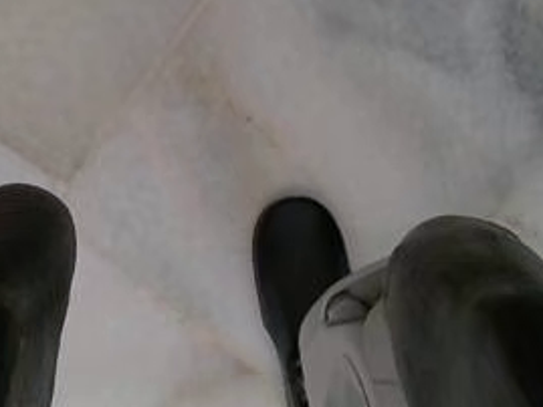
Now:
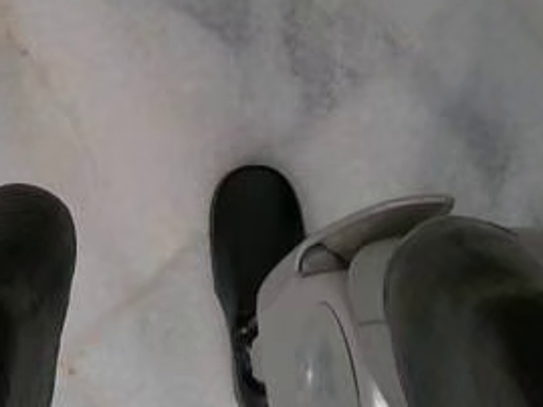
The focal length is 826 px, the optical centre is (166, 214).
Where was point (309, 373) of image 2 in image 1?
moved
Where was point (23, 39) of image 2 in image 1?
[243, 107]
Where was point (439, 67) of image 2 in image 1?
out of view
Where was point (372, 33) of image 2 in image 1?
out of view
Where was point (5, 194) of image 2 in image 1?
on the gripper
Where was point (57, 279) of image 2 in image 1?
on the gripper
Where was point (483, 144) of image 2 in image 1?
out of view
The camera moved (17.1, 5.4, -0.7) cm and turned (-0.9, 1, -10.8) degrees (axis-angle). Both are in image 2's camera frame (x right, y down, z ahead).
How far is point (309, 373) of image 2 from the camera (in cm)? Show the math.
Same point in image 1: it moved, so can't triangulate
Depth ≈ 30.1 cm
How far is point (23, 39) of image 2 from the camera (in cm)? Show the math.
Same point in image 1: (243, 107)
Lens distortion: small
Without the rotation = (243, 107) rotated by (0.9, -1, 10.8) degrees = (249, 109)
Parallax in x = 249 - 23 = 226 px
Pixels from centre = 249 - 166 = 83 px
Depth = (focal length · move right - pixels from centre · move ahead) / parallax = (826 · 17.1 - 83 · (-0.7)) / 226 = (14124.6 - (-58.1)) / 226 = 14182.7 / 226 = 62.8 cm
